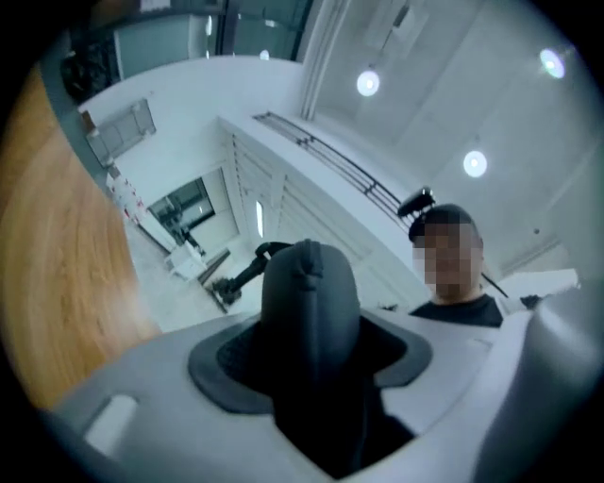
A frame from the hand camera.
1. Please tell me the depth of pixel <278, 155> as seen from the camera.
5.6 feet
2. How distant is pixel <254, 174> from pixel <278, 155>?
4.3 feet
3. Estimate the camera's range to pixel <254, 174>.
9.0 feet
